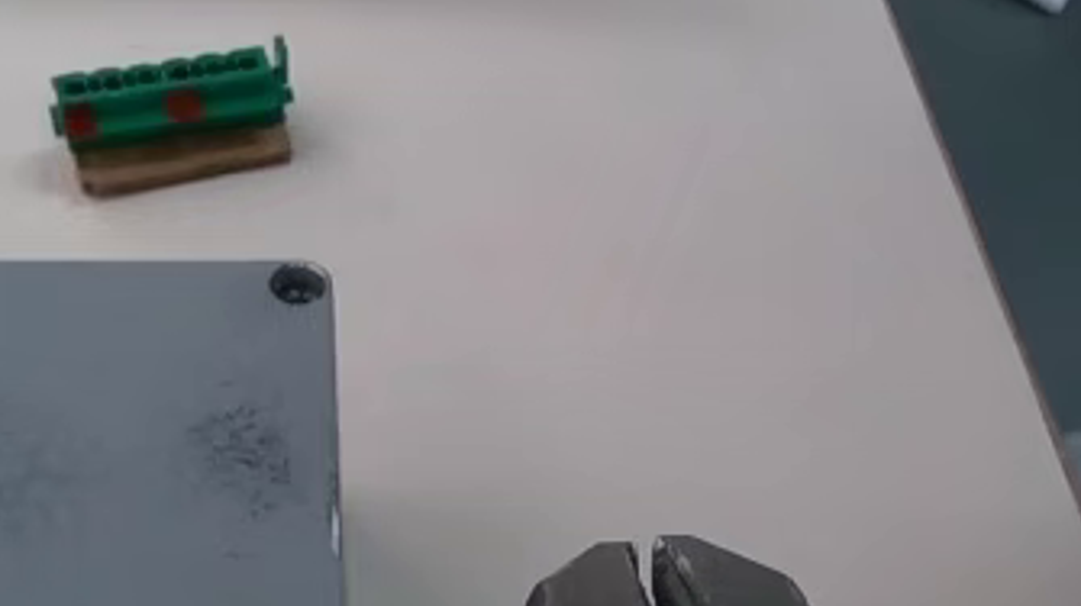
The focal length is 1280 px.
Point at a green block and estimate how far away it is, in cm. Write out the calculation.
Location: (240, 88)
Endpoints: (53, 117), (289, 79)
Span in pixels = √((289 − 53)² + (117 − 79)²) = 239 px
Physical span ≈ 4.6 cm
Depth = focal length × physical span ÷ span in pixels = 1280 × 4.6 ÷ 239 = 24.6 cm
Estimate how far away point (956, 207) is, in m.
0.276
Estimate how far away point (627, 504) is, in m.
0.220
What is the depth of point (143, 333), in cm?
16.2
